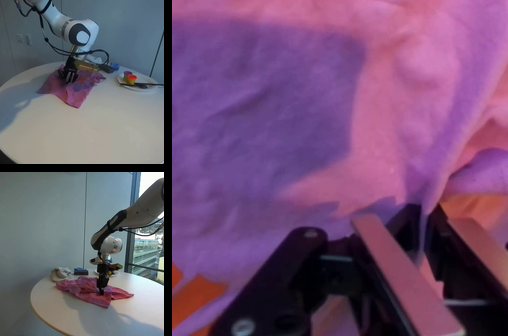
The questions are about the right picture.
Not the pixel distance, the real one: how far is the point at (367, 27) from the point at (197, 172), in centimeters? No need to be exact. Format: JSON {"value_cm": 8}
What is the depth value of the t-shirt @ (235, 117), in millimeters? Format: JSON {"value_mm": 127}
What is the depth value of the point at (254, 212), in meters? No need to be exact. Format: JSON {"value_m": 0.14}
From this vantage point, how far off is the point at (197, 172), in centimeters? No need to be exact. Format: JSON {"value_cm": 13}
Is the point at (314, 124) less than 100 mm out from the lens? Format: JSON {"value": false}
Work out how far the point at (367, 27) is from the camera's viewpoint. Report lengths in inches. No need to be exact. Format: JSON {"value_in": 5}
